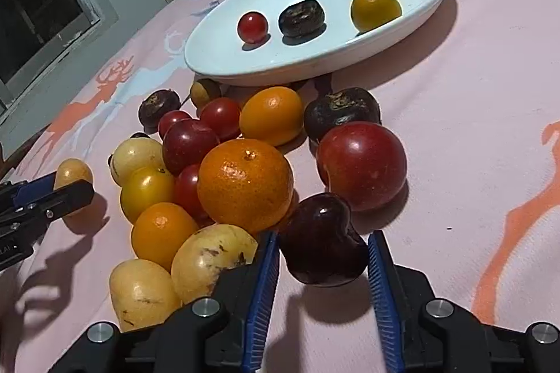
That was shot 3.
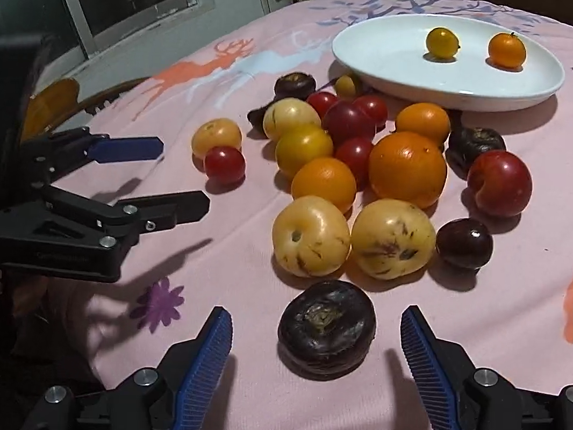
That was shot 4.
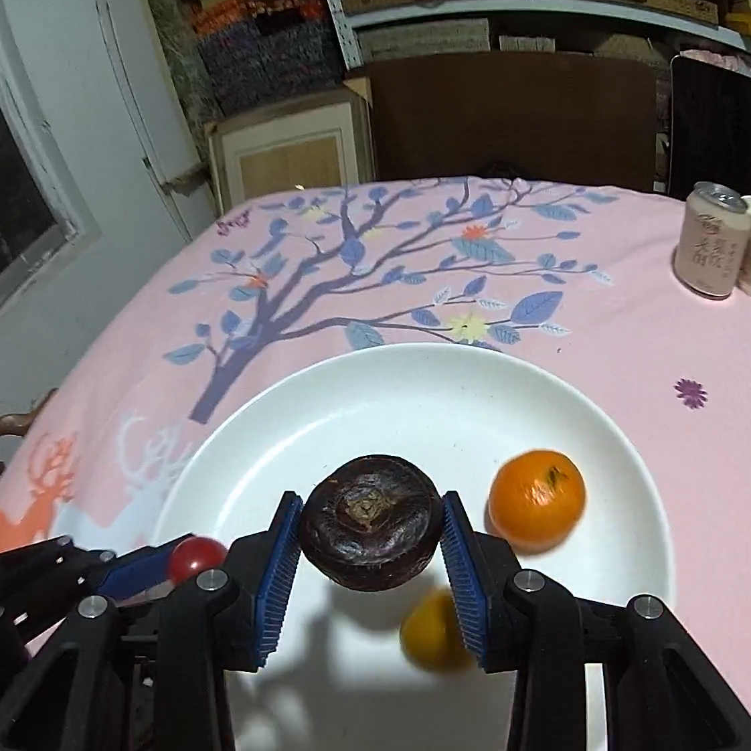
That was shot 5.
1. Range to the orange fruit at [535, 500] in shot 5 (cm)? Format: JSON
{"estimate_cm": 16.2}
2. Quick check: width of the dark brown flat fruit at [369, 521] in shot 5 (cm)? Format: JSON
{"estimate_cm": 3.8}
